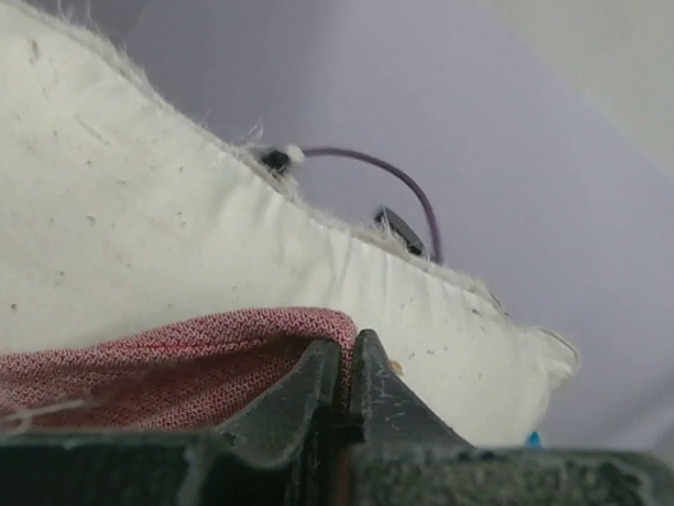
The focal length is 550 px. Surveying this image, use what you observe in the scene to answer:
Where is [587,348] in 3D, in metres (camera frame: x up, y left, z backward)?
(-0.144, -0.380, -0.803)

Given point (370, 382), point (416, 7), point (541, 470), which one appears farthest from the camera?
point (416, 7)

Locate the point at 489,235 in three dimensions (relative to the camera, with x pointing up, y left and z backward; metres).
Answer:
(0.025, -0.221, -0.782)

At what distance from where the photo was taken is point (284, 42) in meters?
0.76

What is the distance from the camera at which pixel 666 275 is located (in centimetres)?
77.9

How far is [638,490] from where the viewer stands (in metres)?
0.03

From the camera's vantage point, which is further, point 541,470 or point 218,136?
point 218,136

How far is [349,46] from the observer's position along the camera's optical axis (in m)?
0.75

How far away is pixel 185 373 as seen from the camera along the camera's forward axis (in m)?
0.17

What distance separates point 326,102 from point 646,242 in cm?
50.2

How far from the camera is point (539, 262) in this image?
30.90 inches

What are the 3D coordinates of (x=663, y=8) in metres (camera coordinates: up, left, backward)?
(0.340, -0.454, -0.740)

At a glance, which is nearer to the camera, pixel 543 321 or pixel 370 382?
pixel 370 382

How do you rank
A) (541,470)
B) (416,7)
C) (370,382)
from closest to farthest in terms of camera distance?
(541,470)
(370,382)
(416,7)

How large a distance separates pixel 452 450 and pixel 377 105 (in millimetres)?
761

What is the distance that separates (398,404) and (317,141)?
0.71 m

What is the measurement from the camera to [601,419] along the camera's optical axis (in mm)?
822

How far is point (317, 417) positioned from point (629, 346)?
33.51 inches

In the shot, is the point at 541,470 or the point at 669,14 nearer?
the point at 541,470

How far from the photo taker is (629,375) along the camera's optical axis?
2.647 ft

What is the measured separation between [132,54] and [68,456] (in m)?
0.83

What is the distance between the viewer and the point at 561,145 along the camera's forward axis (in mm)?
756

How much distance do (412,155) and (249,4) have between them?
0.967ft
